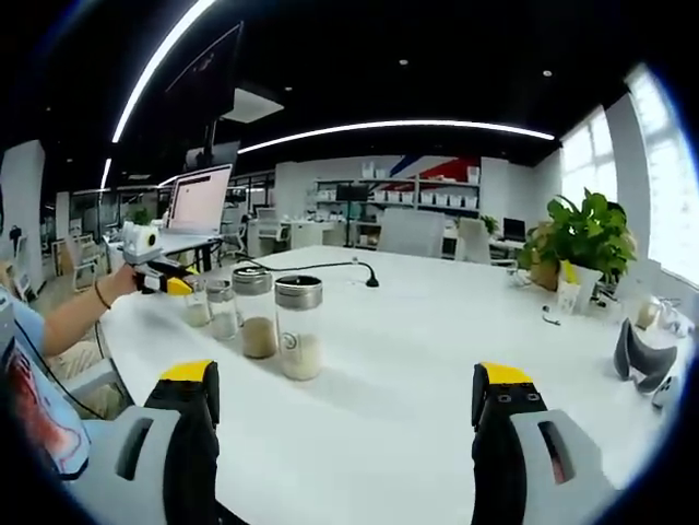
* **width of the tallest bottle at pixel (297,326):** 46 mm
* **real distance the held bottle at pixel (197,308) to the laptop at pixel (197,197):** 549 mm
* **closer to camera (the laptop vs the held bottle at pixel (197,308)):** the held bottle
